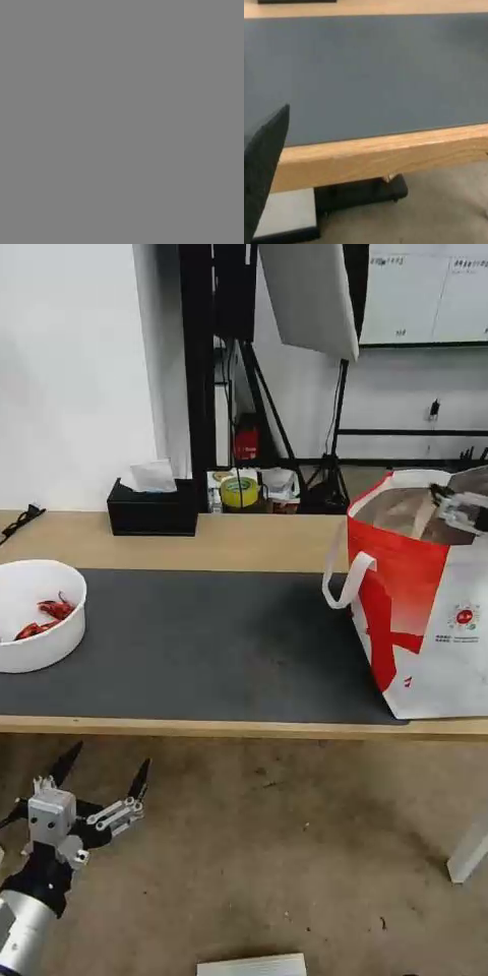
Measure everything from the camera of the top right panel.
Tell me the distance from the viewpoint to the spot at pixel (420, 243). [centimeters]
about 116.5 cm
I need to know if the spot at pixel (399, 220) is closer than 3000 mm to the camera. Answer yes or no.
yes
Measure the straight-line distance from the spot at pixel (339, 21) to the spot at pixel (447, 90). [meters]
about 0.310 m
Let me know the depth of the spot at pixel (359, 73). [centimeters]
about 36.3 cm
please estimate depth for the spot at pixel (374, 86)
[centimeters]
about 33.6 cm
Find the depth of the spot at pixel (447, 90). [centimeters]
about 33.4 cm
